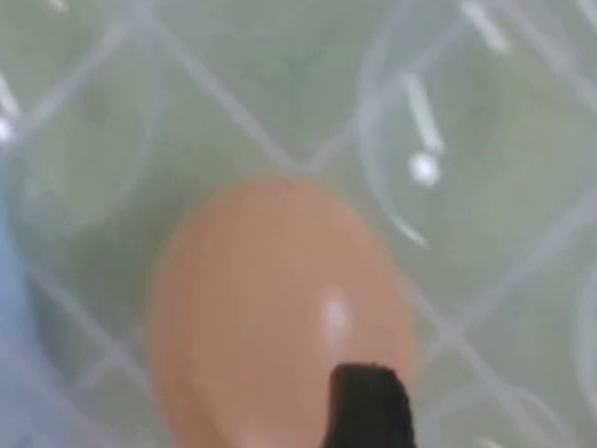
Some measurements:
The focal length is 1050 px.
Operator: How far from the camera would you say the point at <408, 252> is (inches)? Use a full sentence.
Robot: Looking through the camera, the point at <408, 252> is about 7.9 inches away.
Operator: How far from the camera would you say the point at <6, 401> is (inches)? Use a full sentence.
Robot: Looking through the camera, the point at <6, 401> is about 8.0 inches away.
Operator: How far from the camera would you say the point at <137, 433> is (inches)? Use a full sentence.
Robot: Looking through the camera, the point at <137, 433> is about 8.2 inches away.
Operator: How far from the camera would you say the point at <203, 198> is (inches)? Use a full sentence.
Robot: Looking through the camera, the point at <203, 198> is about 7.8 inches away.
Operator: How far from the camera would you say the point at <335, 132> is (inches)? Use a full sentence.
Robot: Looking through the camera, the point at <335, 132> is about 7.8 inches away.
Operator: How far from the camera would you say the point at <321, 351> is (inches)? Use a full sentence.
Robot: Looking through the camera, the point at <321, 351> is about 7.1 inches away.
